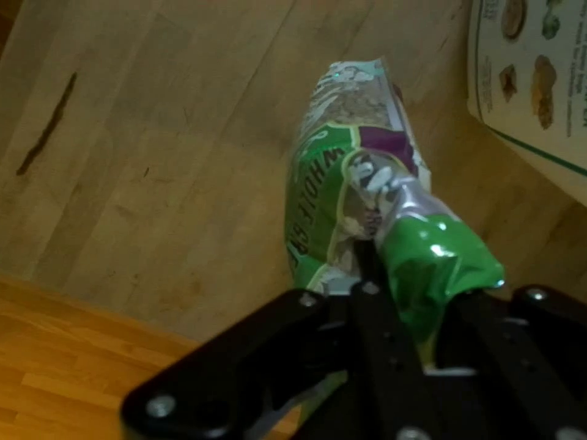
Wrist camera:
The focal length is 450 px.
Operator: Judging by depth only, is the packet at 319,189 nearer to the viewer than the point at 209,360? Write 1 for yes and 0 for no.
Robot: 0
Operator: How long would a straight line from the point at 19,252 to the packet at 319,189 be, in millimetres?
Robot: Approx. 274 millimetres
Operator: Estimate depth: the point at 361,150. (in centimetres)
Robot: Approx. 16.4 centimetres
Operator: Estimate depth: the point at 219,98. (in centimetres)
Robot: Approx. 31.3 centimetres
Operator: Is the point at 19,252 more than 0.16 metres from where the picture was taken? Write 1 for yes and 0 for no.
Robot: 1
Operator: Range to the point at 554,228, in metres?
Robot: Approx. 0.415 metres
